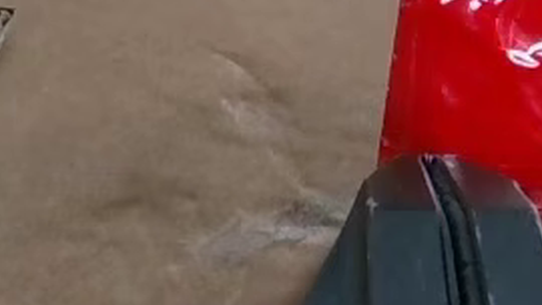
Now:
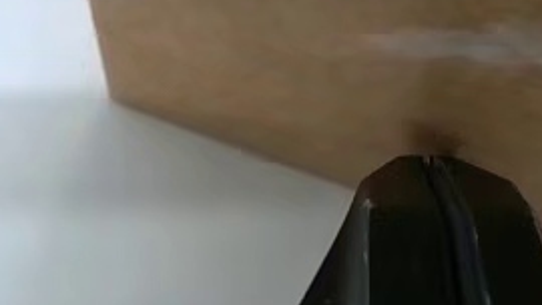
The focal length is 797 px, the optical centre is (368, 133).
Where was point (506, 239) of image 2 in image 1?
on the gripper
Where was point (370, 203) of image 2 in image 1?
on the gripper
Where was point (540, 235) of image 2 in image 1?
on the gripper
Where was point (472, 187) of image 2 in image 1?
on the gripper
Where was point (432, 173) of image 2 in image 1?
on the gripper
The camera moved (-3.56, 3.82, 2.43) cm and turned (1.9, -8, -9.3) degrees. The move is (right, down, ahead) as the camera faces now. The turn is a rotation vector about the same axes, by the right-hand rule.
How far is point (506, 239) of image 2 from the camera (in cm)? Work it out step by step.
Match in image 1: it moves with the camera, so can't triangulate
Depth: about 6.8 cm
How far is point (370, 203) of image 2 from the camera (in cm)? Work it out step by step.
Match in image 1: it moves with the camera, so can't triangulate
Depth: about 7.2 cm
